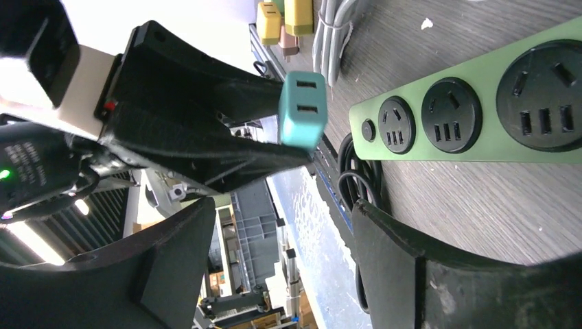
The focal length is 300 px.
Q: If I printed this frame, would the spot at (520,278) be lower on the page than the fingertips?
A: Yes.
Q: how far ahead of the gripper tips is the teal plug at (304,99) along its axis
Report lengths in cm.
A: 6.2 cm or so.
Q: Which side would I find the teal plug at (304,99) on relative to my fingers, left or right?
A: Right, I think.
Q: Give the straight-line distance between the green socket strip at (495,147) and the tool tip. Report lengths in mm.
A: Around 97 mm, I'd say.
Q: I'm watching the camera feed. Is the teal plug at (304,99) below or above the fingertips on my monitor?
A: The teal plug at (304,99) appears above the fingertips in the image.
